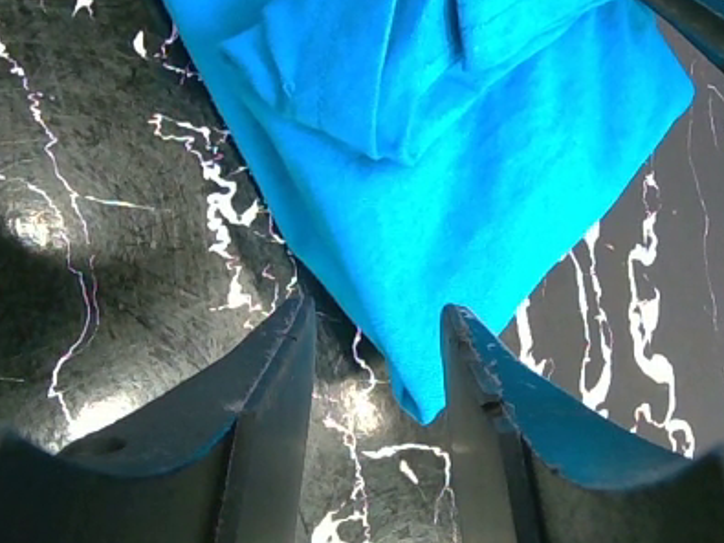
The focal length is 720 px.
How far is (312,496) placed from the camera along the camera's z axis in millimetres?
225

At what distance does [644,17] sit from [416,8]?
0.442ft

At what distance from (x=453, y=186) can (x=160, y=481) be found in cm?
16.3

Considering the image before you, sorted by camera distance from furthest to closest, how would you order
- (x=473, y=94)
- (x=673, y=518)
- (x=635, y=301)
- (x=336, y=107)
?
(x=635, y=301) > (x=473, y=94) > (x=336, y=107) > (x=673, y=518)

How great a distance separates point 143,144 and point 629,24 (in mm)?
184

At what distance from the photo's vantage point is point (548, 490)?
6.2cm

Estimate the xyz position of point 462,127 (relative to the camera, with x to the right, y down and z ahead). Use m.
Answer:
(0.030, -0.043, 0.211)

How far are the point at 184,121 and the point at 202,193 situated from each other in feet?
0.06

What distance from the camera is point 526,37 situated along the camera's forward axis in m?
0.21

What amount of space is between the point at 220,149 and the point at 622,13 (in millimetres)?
160

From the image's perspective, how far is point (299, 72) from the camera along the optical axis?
17.4 cm

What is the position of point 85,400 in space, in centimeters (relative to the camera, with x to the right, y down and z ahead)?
(-6.9, 3.2, 18.3)

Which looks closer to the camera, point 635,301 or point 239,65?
point 239,65

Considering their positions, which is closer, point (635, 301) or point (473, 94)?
point (473, 94)

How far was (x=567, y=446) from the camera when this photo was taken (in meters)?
0.08

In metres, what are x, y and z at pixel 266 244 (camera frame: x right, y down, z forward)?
(-0.027, -0.008, 0.207)

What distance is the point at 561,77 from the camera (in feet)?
0.76

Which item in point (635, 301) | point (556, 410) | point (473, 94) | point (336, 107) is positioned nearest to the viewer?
point (556, 410)

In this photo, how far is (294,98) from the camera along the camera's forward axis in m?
0.17

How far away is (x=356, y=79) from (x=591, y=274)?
161mm

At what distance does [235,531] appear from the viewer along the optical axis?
3.27 inches

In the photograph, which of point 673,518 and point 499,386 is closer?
point 673,518

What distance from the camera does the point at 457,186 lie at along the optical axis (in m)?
0.21
